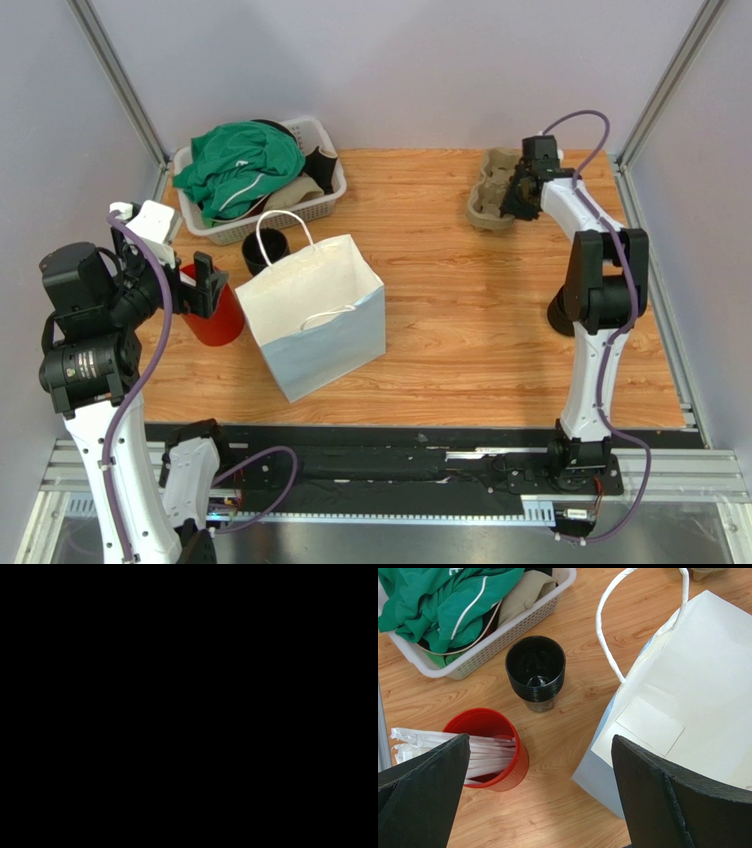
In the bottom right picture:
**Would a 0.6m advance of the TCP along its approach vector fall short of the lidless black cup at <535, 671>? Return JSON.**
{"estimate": false}

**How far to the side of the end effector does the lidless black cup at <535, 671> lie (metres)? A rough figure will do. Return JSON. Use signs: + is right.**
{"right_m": -0.01}

